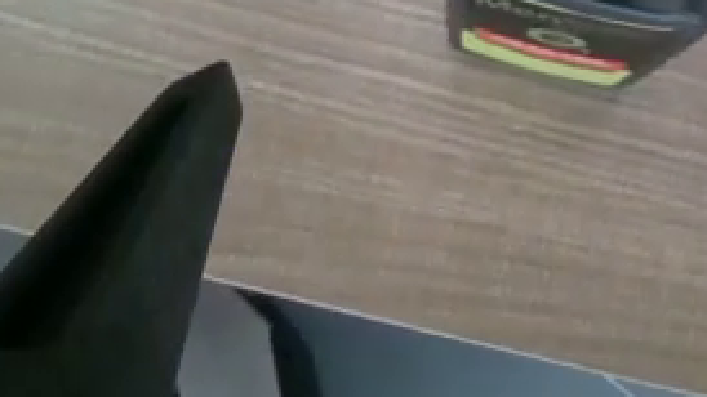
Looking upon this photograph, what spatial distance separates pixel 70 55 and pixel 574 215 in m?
0.18

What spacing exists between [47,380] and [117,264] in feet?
0.05

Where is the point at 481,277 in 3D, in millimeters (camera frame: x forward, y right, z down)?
(287, 44, 27)

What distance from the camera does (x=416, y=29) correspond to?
0.29 metres

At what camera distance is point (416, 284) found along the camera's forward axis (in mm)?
288

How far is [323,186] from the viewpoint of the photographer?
0.29 metres

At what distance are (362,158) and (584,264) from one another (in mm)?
85

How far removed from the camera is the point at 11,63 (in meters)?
0.30

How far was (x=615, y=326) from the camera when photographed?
28.3cm

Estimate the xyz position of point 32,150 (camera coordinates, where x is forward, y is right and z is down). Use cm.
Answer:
(30.0, -10.5, -1.7)

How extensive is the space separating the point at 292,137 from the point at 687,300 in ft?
0.48

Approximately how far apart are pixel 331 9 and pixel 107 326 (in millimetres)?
223

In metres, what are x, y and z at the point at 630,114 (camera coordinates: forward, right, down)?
(0.286, 0.098, -0.029)

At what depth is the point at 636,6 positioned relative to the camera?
0.18m

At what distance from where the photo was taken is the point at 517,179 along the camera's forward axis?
0.942 feet

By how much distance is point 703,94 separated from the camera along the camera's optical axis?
0.28 meters

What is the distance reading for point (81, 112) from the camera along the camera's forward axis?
11.79 inches

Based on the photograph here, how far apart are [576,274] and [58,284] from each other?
0.22 metres
